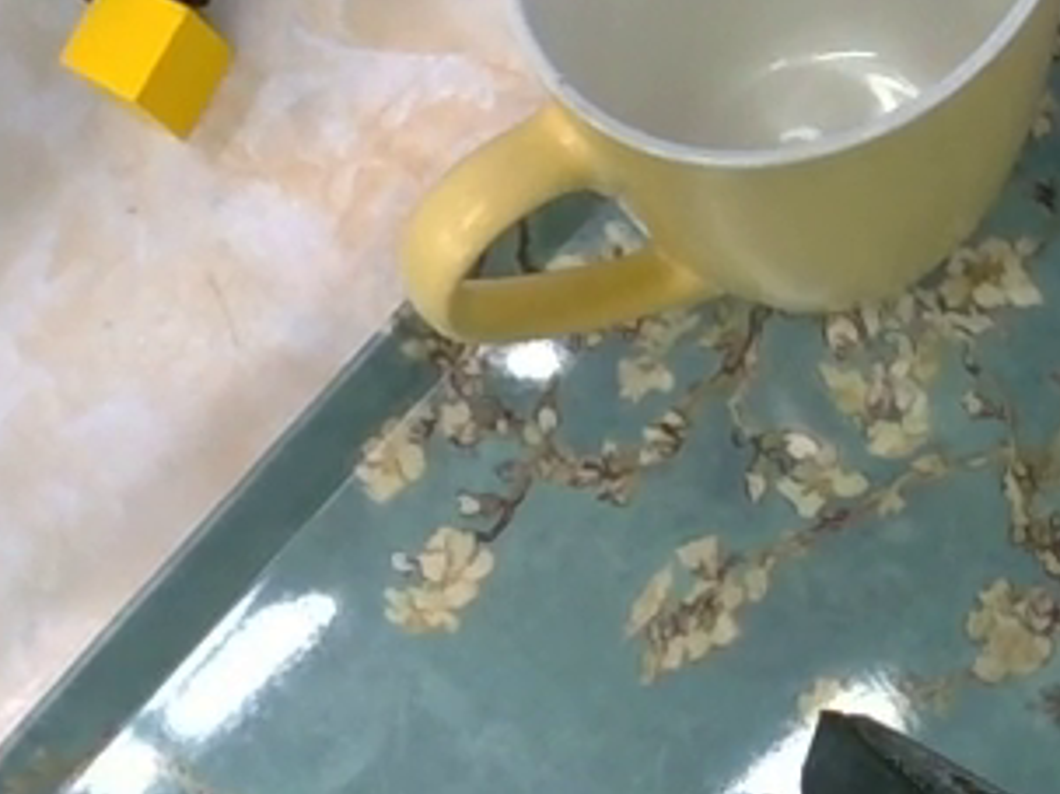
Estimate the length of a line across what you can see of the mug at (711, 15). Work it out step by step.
True size ≈ 7.6 cm
Endpoints: (519, 15), (1058, 15)
Size in pixels = 1058 - 519 = 539 px
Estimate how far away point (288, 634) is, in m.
0.335
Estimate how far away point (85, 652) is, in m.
0.337
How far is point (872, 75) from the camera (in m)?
0.300
